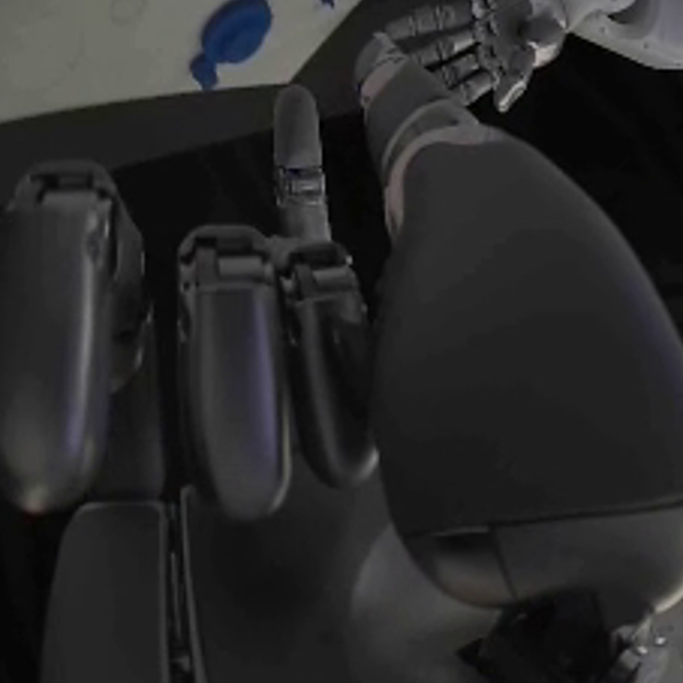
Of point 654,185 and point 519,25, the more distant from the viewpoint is point 654,185.
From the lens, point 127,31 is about 8 inches away.
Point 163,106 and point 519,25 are 14 inches apart.
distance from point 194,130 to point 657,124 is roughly 49 inches
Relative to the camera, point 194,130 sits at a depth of 16 inches.
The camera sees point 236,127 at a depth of 19 inches.
